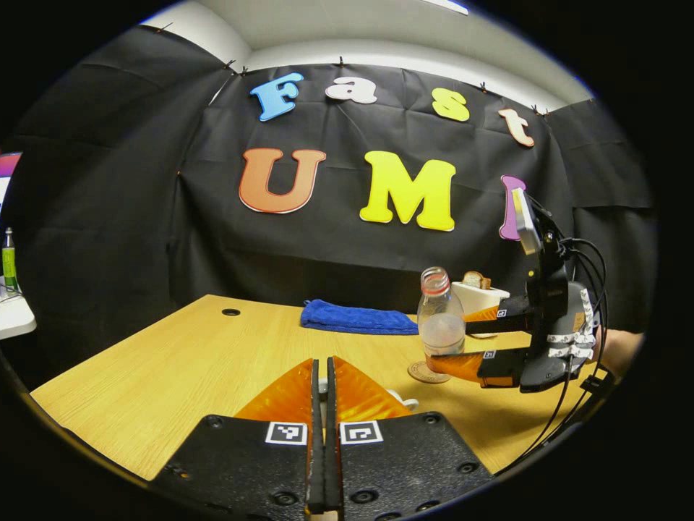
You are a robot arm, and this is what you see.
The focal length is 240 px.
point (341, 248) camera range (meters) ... 0.72
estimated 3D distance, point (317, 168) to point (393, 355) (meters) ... 0.68
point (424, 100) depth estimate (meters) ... 0.70
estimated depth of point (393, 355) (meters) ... 0.44
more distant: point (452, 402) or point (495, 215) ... point (495, 215)
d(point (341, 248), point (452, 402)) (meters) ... 0.57
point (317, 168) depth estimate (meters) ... 0.72
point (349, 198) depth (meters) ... 0.72
